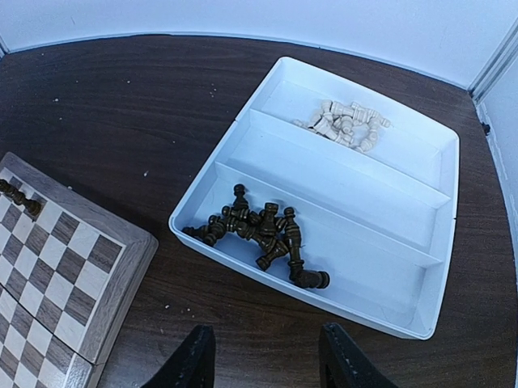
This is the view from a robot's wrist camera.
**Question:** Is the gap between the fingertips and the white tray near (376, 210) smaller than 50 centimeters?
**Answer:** yes

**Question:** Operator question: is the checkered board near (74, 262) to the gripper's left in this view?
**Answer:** yes

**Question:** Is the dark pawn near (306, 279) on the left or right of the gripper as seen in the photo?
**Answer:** right

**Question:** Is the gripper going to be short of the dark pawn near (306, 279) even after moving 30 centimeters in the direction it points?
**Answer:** no

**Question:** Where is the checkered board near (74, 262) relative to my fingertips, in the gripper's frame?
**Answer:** left 19.1 centimeters, down 6.8 centimeters and forward 11.5 centimeters

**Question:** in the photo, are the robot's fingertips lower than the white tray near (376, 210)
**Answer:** yes

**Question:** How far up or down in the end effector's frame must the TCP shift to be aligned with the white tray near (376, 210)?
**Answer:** down 4.9 centimeters

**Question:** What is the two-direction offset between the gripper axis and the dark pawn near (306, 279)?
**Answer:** right 3.6 centimeters and down 7.5 centimeters

